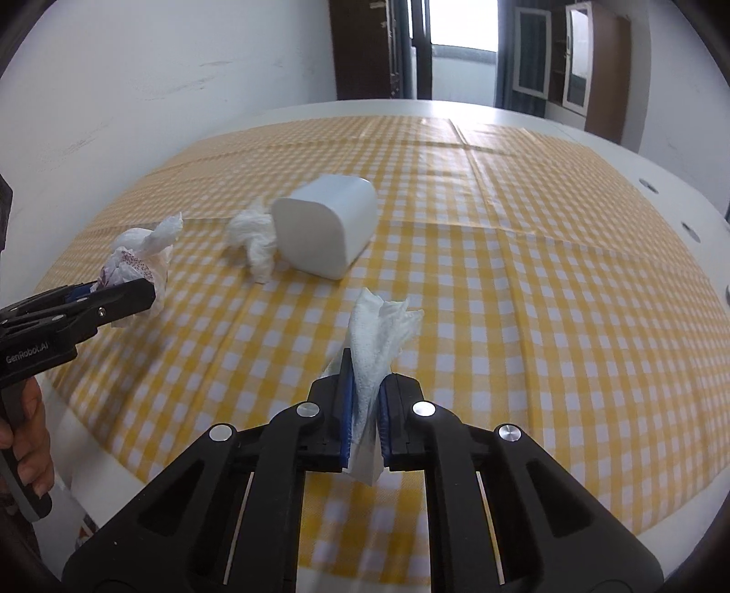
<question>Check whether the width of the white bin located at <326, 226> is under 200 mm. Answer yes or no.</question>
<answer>yes</answer>
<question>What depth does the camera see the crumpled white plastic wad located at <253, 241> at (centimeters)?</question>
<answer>The crumpled white plastic wad located at <253, 241> sits about 21.5 cm away.</answer>
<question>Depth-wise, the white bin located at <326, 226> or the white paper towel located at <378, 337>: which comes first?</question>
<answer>The white paper towel sits closer.</answer>
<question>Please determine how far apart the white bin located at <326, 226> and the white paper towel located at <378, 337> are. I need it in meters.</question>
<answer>It's about 0.102 m.</answer>
